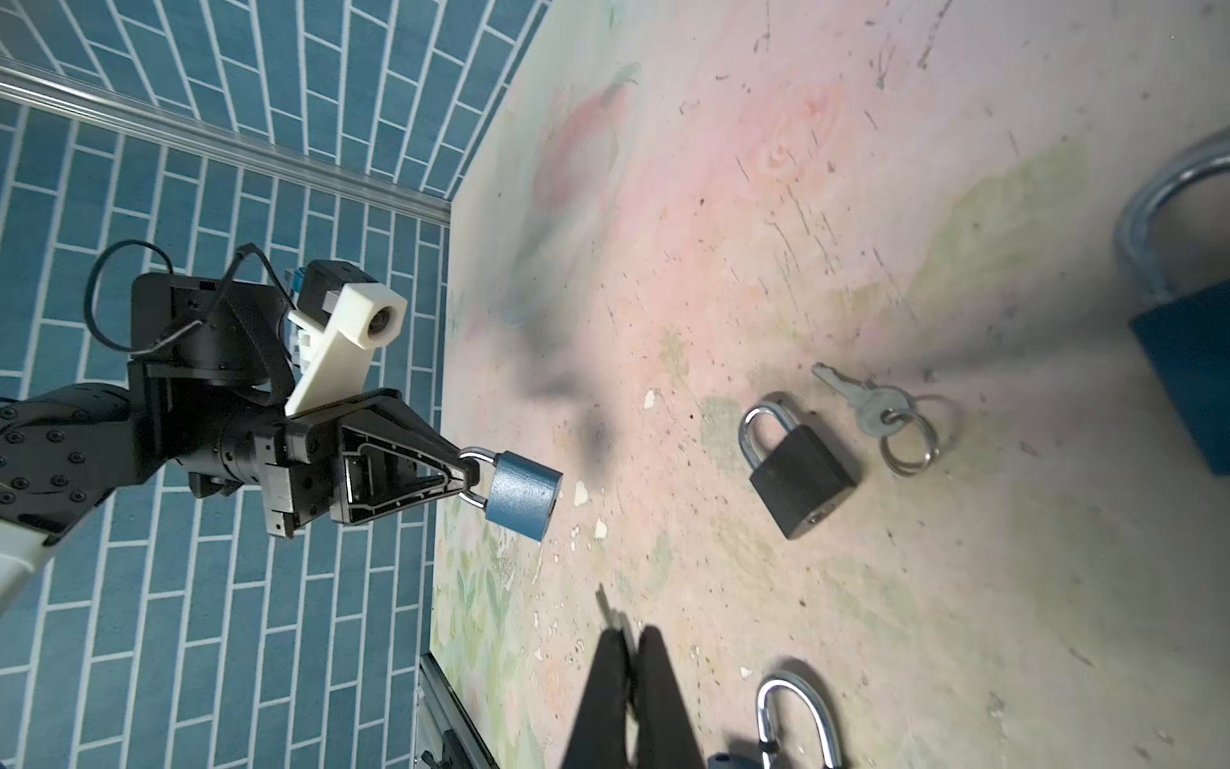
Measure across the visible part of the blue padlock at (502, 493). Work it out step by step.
Physical size ≈ 4.0 cm
Opposite edges: (491, 521), (518, 455)
Size in the image = √((518 - 491)² + (521 - 455)²) = 71 px
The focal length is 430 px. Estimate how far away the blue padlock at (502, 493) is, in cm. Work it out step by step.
Distance = focal length · physical size / size in the image = 430 · 4.0 / 71 = 24.2 cm
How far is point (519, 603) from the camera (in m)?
0.400
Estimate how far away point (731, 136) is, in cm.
22.1
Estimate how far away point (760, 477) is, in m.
0.176
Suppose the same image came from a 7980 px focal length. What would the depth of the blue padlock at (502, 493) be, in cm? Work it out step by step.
Distance = focal length · physical size / size in the image = 7980 · 4.0 / 71 = 449.6 cm
